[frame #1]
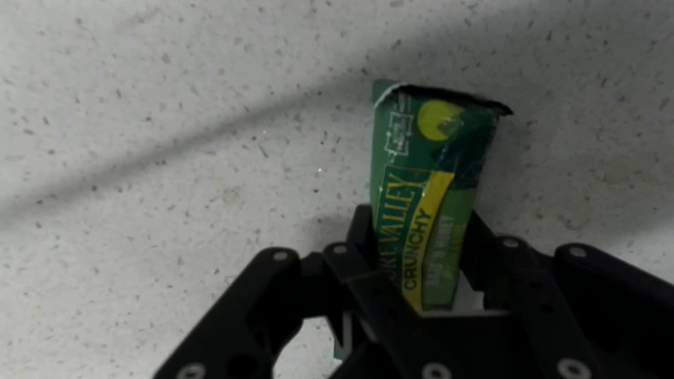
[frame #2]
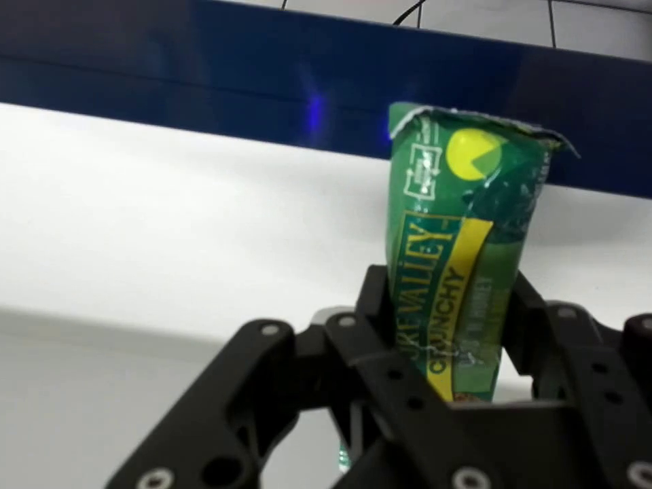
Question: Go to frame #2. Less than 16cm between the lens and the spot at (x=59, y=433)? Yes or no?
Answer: No

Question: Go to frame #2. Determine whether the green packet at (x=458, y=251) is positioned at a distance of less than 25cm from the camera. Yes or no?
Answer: Yes

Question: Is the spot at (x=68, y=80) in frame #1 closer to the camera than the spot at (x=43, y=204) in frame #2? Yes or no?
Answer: Yes

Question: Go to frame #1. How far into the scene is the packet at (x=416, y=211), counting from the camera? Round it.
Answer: About 14cm

